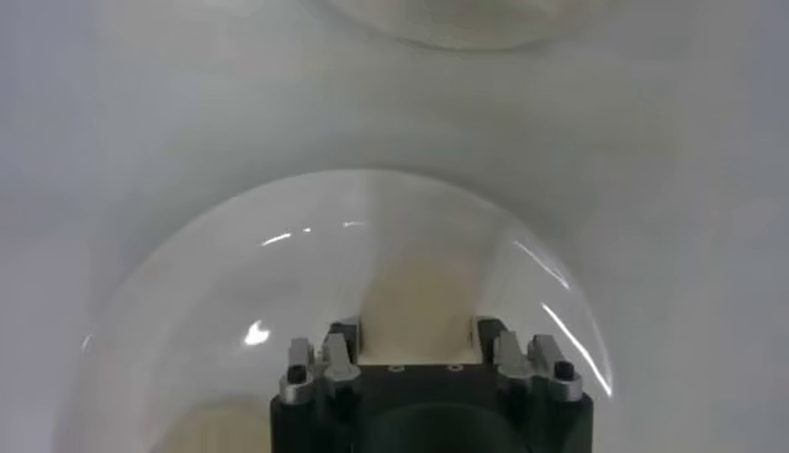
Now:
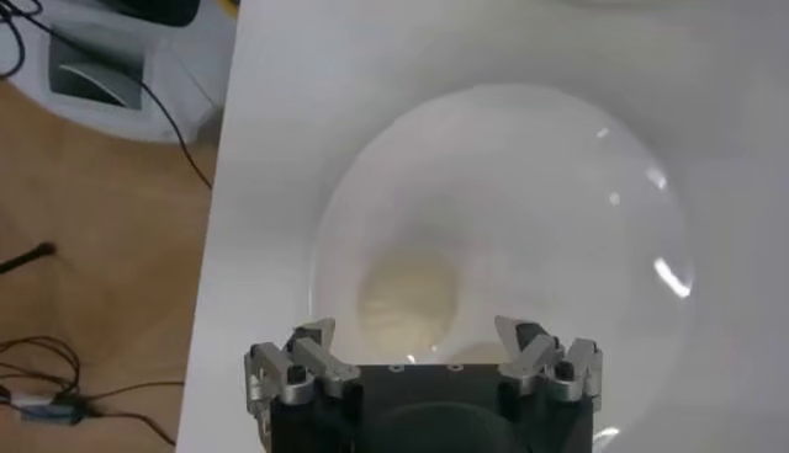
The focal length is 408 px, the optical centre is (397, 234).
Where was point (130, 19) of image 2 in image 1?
out of view
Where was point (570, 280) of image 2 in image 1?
hidden
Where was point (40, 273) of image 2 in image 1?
out of view
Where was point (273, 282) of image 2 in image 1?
out of view
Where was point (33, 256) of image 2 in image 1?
out of view
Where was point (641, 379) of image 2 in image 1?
out of view
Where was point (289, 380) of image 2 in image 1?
on the gripper
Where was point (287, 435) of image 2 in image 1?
on the gripper
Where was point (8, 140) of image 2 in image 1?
out of view
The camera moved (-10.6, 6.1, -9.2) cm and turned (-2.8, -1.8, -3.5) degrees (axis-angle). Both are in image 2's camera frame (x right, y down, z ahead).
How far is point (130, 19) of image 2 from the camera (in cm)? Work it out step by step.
Same point in image 1: out of view, so can't triangulate
Depth by eye ~ 74.8 cm
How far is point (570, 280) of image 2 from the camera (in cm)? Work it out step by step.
Same point in image 1: hidden, so can't triangulate
Depth by eye ~ 34.3 cm
